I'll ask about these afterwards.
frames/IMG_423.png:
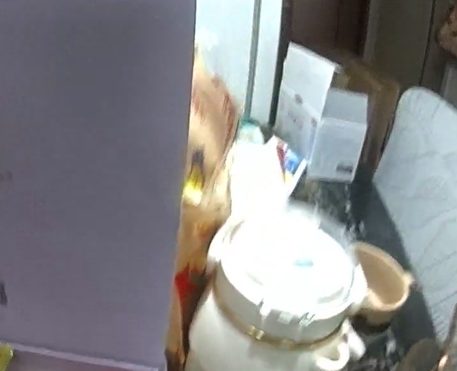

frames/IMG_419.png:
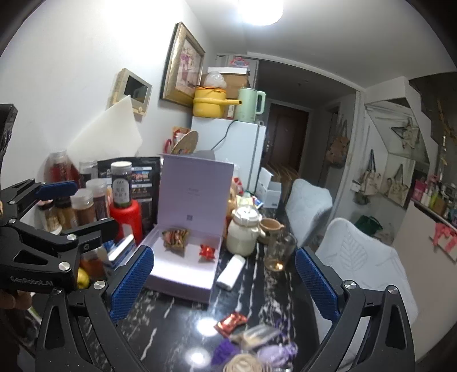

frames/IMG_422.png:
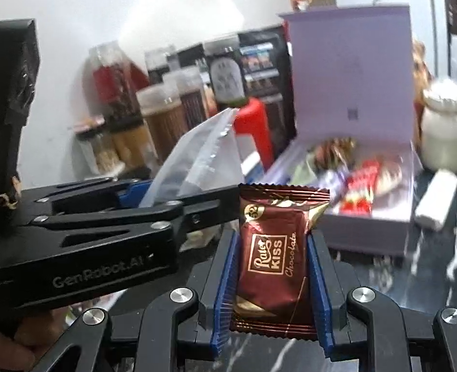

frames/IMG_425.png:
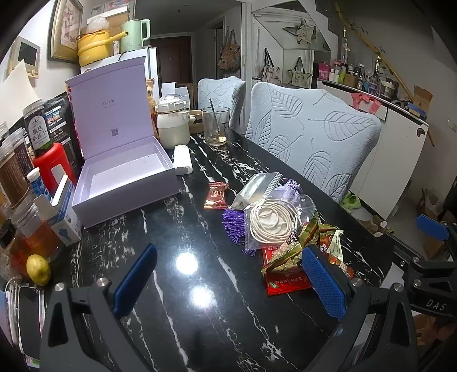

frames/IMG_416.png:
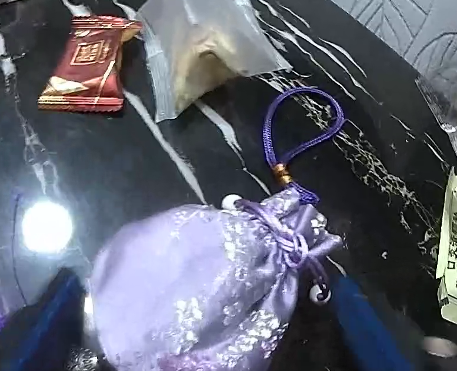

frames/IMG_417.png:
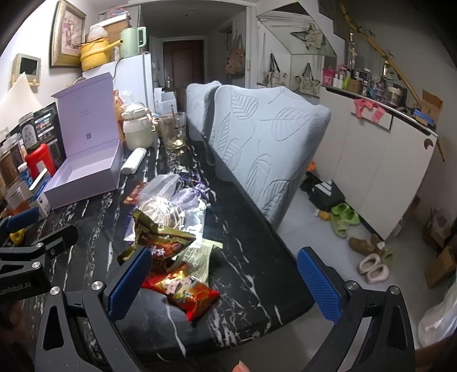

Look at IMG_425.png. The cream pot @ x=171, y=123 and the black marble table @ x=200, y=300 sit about 433 mm from each other.
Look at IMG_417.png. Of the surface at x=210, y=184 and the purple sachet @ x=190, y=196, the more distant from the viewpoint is the surface at x=210, y=184.
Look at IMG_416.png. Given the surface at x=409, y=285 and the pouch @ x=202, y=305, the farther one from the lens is the surface at x=409, y=285.
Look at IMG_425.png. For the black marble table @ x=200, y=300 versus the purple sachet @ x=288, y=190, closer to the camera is the black marble table.
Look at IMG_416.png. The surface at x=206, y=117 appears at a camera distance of 171 mm.
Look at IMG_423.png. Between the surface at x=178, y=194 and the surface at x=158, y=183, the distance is 11 mm.
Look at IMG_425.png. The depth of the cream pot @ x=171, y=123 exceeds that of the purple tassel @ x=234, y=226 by 168 mm.
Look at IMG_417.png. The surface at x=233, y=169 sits 503 mm from the camera.
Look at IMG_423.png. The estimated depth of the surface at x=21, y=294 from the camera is 207 mm.
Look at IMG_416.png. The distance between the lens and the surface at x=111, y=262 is 102 mm.
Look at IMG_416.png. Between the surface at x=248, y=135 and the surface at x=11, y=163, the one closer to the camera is the surface at x=11, y=163.
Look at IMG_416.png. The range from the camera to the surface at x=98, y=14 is 204 mm.
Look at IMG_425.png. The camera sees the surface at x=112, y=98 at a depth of 343 mm.
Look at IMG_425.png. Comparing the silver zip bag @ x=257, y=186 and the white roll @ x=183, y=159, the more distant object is the white roll.
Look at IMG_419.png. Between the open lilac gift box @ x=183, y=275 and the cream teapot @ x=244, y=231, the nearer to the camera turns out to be the open lilac gift box.
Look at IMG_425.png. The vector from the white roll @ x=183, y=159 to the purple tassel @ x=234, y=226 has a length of 229 mm.
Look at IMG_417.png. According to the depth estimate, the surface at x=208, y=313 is 173 mm from the camera.
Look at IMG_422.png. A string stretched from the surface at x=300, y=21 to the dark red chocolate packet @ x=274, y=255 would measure 484 mm.
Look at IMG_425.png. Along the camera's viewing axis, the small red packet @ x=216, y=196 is 323 mm out.
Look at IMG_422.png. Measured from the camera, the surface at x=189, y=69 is 418 mm away.
